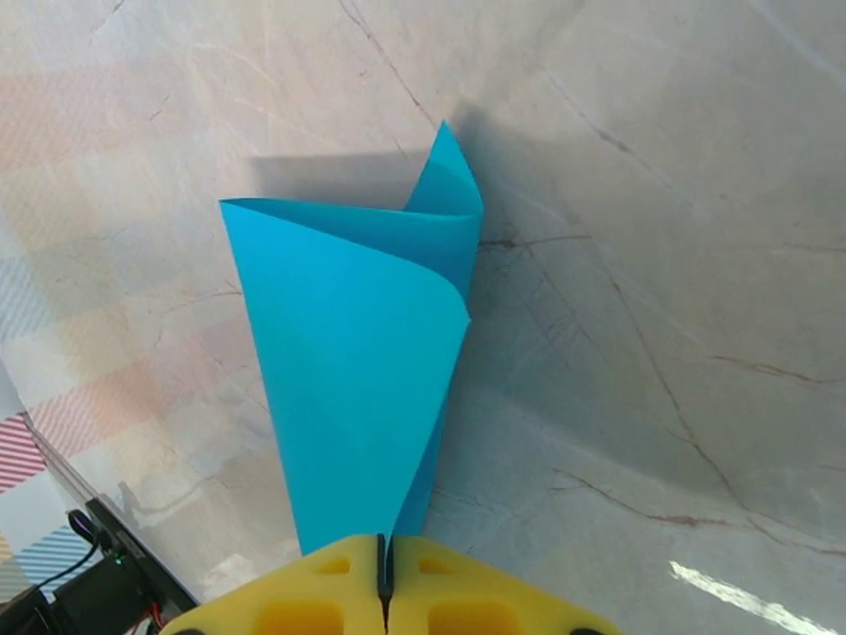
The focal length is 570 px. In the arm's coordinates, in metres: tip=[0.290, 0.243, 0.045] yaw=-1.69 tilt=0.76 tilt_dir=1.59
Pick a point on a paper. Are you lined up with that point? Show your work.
Paper: at (357, 292)
Where the gripper would land if it went straight down: (509, 454)
Gap right in the image ≈ -0.029 m
Gap up in the image ≈ 0.032 m
Image right, in the arm's axes = (cos(yaw), sin(yaw)) = (cos(-1.69), sin(-1.69)) = (-0.119, -0.993)
Image up, in the arm's axes = (-sin(yaw), cos(yaw)) = (0.993, -0.119)
Move = gap right · image right + gap up · image up = -0.029 · (-0.119, -0.993) + 0.032 · (0.993, -0.119) = (0.035, 0.025) m
Target = tip + move = (0.290, 0.243) + (0.035, 0.025) = (0.325, 0.268) m
Distance to move = √(0.035² + 0.025²) = 0.043 m
Lined up (within 0.02 m)? 0.043 ≥ 0.02, so no
